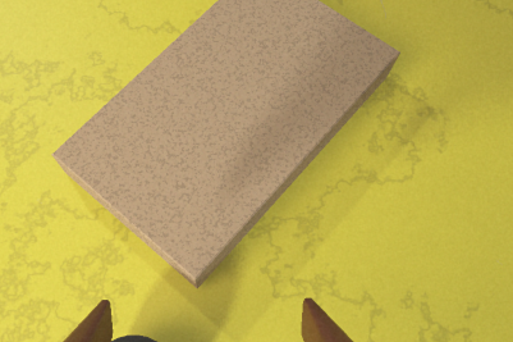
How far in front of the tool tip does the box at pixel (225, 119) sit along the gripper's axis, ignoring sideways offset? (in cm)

9.7cm in the pointing direction.

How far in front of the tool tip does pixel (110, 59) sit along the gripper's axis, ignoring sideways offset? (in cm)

15.2cm in the pointing direction.

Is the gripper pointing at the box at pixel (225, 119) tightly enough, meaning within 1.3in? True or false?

False.

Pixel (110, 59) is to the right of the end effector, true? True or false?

False.

